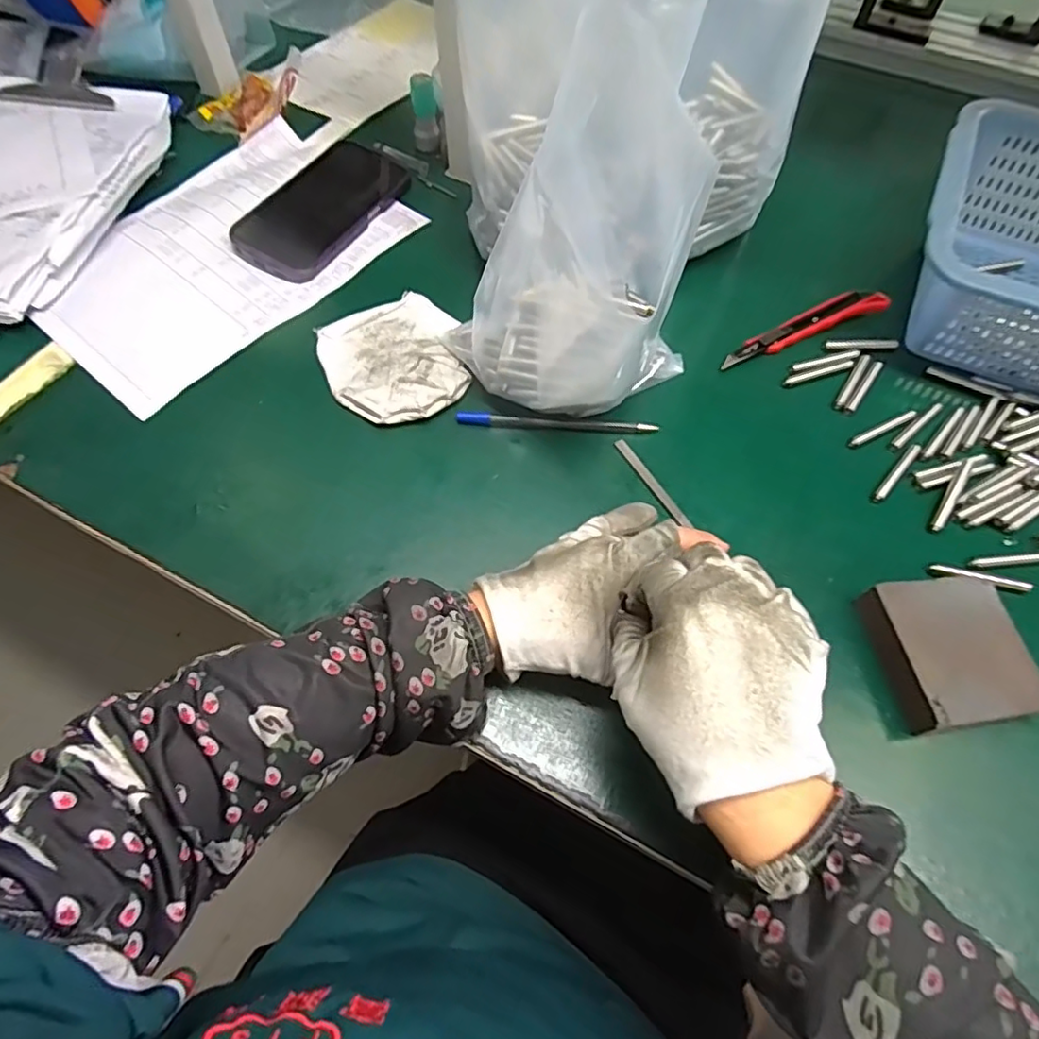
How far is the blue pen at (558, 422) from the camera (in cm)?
42.6
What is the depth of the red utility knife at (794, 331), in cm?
47.1
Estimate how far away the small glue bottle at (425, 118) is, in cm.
56.4
